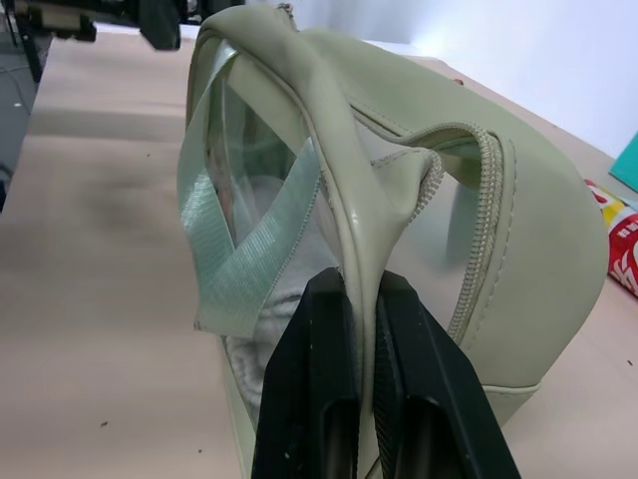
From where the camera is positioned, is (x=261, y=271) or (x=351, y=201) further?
(x=261, y=271)

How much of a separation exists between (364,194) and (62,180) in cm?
32.4

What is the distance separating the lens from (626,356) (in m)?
0.276

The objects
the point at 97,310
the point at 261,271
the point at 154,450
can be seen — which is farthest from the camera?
the point at 97,310

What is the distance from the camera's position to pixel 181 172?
201 mm

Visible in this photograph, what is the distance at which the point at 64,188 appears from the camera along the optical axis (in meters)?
0.316

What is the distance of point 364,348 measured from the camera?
75 millimetres

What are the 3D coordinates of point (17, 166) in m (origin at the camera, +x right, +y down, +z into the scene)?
(-0.248, -0.062, 0.329)

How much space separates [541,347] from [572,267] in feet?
0.078

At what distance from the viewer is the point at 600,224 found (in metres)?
0.102

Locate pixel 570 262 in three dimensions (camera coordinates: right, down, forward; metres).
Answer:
(0.066, 0.006, 0.100)

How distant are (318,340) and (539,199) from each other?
6.4 cm

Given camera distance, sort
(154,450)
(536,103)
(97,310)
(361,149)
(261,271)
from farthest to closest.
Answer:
(536,103)
(97,310)
(154,450)
(261,271)
(361,149)

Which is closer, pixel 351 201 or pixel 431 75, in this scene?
pixel 351 201

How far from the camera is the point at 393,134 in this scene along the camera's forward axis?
0.116m

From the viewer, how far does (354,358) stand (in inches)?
2.64

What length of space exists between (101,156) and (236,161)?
22.3 centimetres

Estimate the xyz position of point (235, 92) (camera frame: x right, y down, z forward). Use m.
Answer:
(-0.032, -0.061, 0.163)

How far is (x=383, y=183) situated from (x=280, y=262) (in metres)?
0.049

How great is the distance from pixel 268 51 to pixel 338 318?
0.100 metres

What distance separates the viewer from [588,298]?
106mm

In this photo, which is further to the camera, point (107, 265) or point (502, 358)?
point (107, 265)

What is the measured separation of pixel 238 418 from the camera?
0.630 ft
